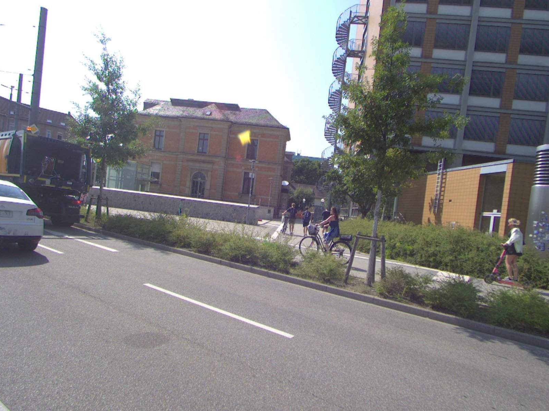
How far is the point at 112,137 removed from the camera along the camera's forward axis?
13.6m

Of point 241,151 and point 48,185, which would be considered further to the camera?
point 241,151

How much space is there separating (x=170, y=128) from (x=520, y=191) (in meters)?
37.5

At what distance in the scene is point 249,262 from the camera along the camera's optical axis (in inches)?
359

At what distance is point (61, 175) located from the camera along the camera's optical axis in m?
12.4

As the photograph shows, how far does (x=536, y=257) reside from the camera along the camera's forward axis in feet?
35.8

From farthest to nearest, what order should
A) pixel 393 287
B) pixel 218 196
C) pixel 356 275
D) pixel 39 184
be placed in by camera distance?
pixel 218 196 → pixel 39 184 → pixel 356 275 → pixel 393 287

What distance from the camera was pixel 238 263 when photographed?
8.90 metres

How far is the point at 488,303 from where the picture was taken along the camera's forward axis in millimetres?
6854

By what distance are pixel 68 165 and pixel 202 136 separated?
3441cm

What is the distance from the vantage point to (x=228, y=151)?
42.7 meters

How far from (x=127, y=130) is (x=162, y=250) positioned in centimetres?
622

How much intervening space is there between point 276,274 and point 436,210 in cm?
1937

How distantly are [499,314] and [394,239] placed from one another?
7.68 meters

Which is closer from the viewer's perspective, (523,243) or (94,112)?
(523,243)

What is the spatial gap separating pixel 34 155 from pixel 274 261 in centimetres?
950

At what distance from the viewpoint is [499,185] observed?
20.0 m

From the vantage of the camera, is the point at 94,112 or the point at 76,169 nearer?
the point at 76,169

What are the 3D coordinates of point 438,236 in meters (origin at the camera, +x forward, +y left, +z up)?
(12.88, -6.12, -1.12)

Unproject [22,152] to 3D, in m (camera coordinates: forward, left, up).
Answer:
(10.55, 8.06, 1.62)

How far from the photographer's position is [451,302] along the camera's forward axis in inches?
252

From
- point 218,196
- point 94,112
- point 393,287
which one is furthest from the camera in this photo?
point 218,196

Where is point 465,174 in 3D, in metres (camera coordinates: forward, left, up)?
(21.45, -11.79, 1.81)
